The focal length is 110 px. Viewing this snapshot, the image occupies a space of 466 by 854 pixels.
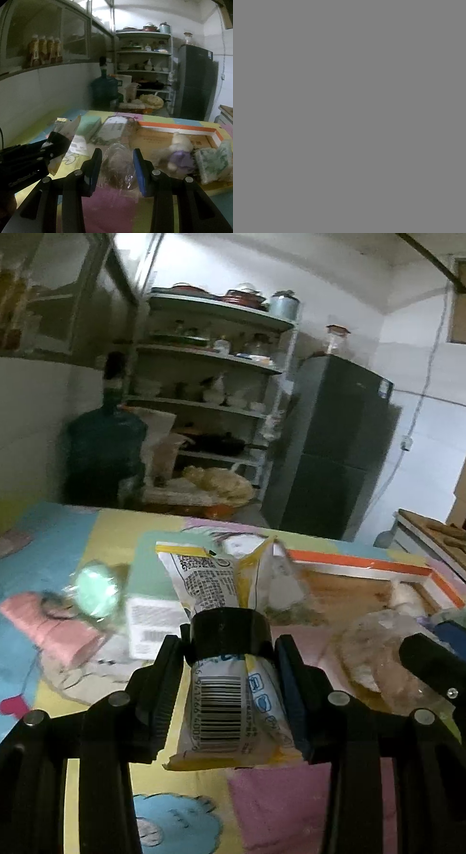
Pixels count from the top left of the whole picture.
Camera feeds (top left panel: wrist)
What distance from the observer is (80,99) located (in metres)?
0.902

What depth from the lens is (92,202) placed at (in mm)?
151

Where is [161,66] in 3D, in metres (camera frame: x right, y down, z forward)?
(0.804, -0.907, 1.736)

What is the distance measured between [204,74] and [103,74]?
167.5 centimetres

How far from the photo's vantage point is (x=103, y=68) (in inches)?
38.79

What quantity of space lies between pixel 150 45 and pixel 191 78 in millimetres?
1028

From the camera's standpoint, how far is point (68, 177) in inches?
2.53

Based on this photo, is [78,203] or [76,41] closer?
[78,203]

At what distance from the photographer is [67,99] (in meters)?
0.731

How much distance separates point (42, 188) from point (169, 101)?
2.267 m

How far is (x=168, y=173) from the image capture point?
0.544ft

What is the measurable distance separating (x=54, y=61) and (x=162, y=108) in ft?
3.898

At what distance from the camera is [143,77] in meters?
2.040

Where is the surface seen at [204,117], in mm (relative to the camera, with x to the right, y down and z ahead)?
(1778, -4, 1702)

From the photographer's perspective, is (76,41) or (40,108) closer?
(40,108)

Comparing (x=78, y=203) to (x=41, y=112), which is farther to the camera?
(x=41, y=112)

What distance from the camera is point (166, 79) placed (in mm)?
1930
